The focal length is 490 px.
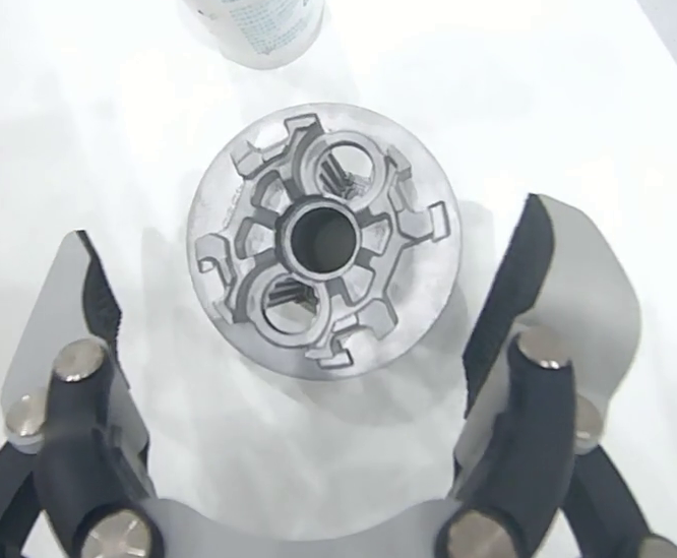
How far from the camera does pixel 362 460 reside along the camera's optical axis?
15.7 cm

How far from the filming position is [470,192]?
0.146m

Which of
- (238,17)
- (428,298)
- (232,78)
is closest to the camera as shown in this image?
(428,298)

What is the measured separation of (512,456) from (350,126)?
62 mm

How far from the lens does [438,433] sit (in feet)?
0.504

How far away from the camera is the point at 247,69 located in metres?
0.151

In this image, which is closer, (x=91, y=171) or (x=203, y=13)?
(x=203, y=13)

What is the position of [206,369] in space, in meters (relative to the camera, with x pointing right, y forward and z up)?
(-0.043, 0.161, -0.030)

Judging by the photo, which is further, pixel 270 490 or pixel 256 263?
pixel 270 490

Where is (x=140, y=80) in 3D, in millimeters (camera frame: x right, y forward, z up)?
(-68, 155, 65)

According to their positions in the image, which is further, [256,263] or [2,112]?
[2,112]

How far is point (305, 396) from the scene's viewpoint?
15.7 centimetres

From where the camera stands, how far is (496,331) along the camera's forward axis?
0.315 feet

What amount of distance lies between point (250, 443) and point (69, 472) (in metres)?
0.095

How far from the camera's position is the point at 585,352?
87mm

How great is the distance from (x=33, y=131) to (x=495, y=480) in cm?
17.6

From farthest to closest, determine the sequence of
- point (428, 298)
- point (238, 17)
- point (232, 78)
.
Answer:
point (232, 78), point (238, 17), point (428, 298)

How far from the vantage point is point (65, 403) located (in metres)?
0.078

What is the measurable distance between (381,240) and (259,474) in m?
0.099

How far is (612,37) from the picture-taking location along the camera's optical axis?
0.136 meters

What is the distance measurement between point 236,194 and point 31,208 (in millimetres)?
107

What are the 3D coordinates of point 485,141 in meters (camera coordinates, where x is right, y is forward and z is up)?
(0.044, 0.144, 0.039)

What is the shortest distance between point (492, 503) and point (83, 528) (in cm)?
5.3
